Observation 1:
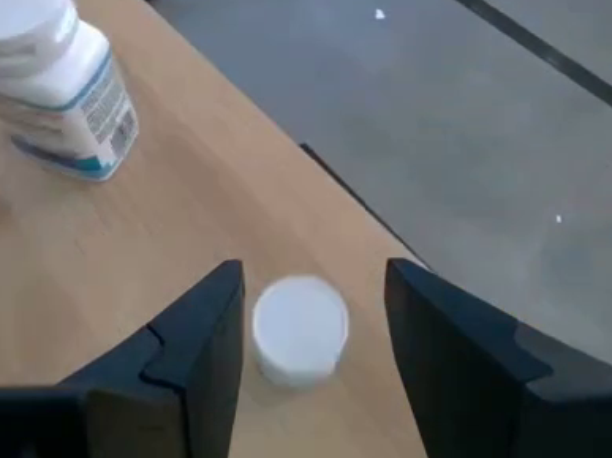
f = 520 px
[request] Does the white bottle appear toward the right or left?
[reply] Left.
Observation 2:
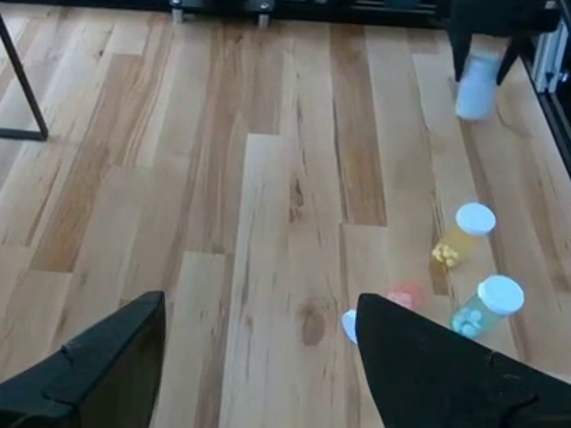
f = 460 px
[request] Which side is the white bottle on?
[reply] Right.
